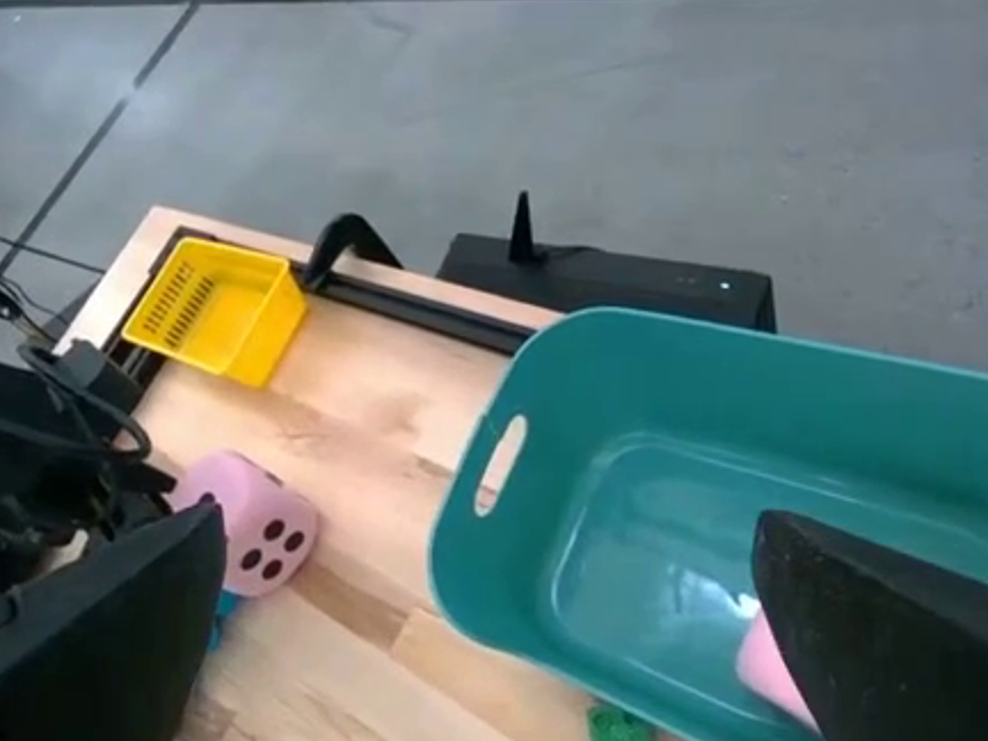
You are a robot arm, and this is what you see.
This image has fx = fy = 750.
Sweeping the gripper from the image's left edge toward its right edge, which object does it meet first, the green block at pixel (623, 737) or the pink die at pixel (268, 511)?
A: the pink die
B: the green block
A
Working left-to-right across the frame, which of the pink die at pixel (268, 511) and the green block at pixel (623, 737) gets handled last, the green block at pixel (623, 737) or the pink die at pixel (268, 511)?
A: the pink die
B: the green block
B
